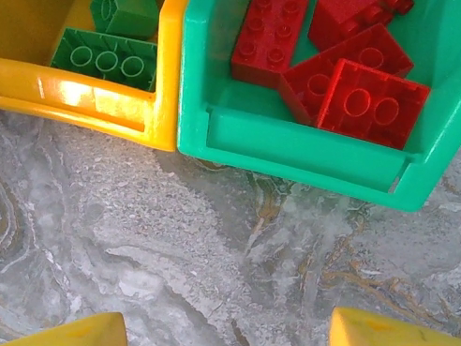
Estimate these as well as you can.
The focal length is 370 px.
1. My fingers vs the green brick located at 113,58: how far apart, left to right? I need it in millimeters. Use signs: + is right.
-64
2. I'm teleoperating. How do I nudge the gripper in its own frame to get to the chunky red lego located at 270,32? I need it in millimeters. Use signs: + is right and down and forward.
(+25, -65, +152)
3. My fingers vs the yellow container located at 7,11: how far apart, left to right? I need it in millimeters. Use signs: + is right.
-120
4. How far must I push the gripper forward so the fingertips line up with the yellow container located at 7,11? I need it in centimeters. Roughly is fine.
15
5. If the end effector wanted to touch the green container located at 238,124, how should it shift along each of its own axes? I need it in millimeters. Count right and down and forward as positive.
(+6, -27, +96)
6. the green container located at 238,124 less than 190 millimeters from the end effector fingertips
Yes
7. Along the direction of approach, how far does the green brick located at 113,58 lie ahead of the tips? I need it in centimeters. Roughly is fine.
15
